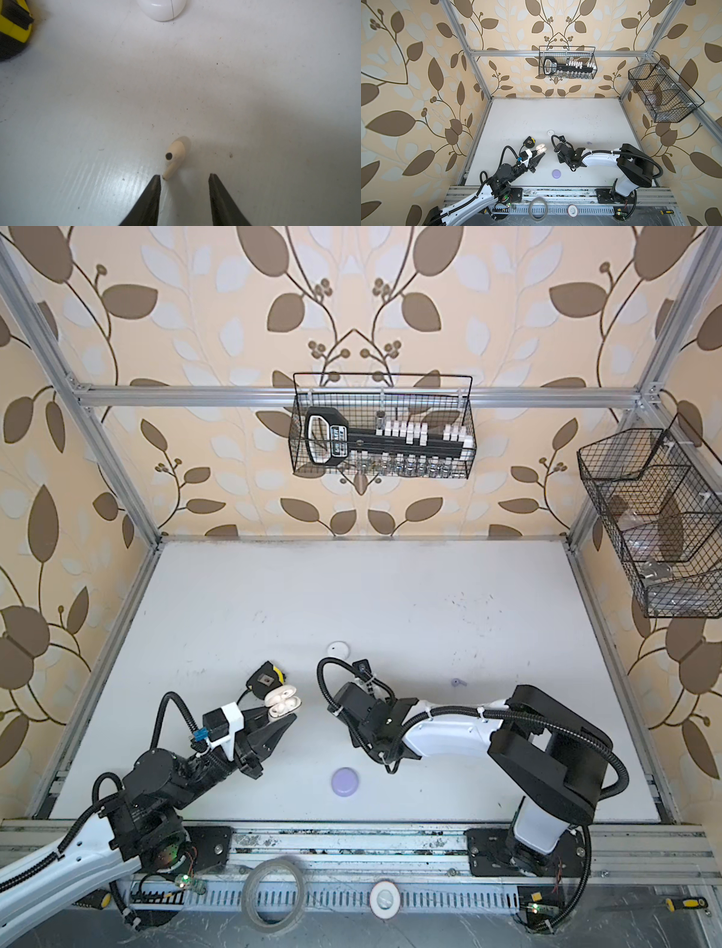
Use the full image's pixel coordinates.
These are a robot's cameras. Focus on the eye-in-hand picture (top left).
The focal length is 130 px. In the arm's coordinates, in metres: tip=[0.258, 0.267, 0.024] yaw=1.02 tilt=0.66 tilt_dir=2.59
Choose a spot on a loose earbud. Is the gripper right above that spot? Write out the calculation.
Loose earbud: at (175, 156)
Where the gripper would land: (183, 175)
Offset right in the image ~ -0.007 m
Offset up in the image ~ 0.015 m
Image right, in the arm's axes = (cos(yaw), sin(yaw)) = (cos(1.02), sin(1.02)) = (0.523, 0.852)
Image up, in the arm's axes = (-sin(yaw), cos(yaw)) = (-0.852, 0.523)
Move = offset right * image right + offset up * image up = -0.007 * (0.523, 0.852) + 0.015 * (-0.852, 0.523) = (-0.016, 0.002) m
Goal = tip + move = (0.258, 0.267) + (-0.016, 0.002) = (0.242, 0.269) m
Distance to move = sqrt((-0.016)**2 + 0.002**2) = 0.016 m
Lined up (within 0.02 m)? 0.016 < 0.02, so yes
